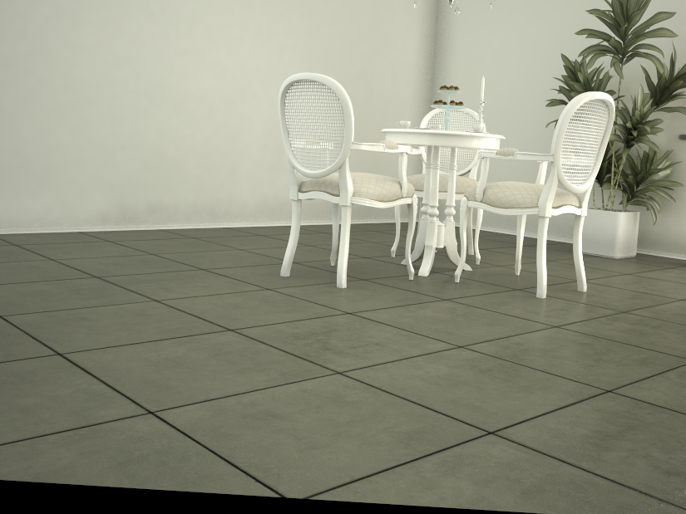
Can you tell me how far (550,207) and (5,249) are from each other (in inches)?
122

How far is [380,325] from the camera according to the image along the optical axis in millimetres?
2953

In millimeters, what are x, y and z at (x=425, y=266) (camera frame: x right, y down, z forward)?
(477, 52, 4246)

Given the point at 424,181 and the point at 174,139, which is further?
the point at 174,139

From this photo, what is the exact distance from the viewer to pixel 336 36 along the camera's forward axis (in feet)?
21.7

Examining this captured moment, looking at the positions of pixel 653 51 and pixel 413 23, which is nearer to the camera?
pixel 653 51

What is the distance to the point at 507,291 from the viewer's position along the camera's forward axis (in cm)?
386

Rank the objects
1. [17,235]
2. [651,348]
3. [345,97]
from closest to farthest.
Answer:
[651,348]
[345,97]
[17,235]

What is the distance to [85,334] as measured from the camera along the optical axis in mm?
2600

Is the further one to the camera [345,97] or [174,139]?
[174,139]

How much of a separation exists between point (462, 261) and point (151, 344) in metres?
1.99

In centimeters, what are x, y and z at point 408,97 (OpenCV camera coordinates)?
(67, -162, 733)

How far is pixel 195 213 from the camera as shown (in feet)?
19.5

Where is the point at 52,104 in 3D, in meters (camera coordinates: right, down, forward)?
(-2.00, -1.06, 5.09)

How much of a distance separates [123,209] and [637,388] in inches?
166

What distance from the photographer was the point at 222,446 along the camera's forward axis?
67.2 inches

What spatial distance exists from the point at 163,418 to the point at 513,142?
5.54 m

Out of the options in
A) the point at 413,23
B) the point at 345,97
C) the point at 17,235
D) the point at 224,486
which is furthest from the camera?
the point at 413,23

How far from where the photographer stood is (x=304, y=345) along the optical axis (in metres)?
2.59

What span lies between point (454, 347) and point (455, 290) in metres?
1.17

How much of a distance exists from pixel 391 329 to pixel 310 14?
14.0 feet

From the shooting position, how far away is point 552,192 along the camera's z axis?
12.0ft

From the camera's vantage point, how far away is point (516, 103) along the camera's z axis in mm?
6740
